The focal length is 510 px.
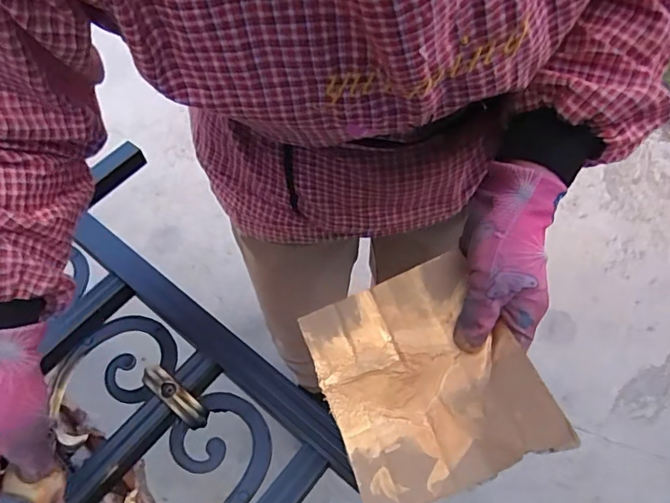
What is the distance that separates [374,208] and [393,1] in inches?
9.90

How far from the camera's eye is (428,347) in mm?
369

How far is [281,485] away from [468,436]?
16.9 centimetres

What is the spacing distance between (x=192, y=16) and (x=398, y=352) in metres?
0.25

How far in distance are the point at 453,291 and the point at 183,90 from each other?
0.750 feet

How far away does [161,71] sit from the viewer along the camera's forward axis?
284 mm

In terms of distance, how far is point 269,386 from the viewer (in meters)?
0.45

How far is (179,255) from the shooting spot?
1.35 metres

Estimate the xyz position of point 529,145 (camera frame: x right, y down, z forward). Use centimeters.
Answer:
(13.8, -7.5, 36.3)

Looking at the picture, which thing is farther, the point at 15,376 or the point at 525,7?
the point at 15,376

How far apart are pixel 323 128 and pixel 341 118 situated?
0.02 m

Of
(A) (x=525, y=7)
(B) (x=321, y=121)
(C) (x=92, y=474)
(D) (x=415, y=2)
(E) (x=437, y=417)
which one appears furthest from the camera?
(C) (x=92, y=474)

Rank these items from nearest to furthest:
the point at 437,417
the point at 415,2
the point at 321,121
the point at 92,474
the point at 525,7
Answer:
1. the point at 415,2
2. the point at 525,7
3. the point at 321,121
4. the point at 437,417
5. the point at 92,474

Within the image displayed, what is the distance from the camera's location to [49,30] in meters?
0.26

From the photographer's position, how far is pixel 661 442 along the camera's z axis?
3.410ft

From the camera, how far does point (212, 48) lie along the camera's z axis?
10.67 inches

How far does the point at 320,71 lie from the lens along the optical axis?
283 millimetres

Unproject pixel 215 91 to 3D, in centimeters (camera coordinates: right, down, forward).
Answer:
(-7.0, -9.2, 29.5)

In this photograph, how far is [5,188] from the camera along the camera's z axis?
13.27 inches

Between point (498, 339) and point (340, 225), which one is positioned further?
point (340, 225)

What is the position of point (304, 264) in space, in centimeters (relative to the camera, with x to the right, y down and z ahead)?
(-3.8, 1.7, 61.8)

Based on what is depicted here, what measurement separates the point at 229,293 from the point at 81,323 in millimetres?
814
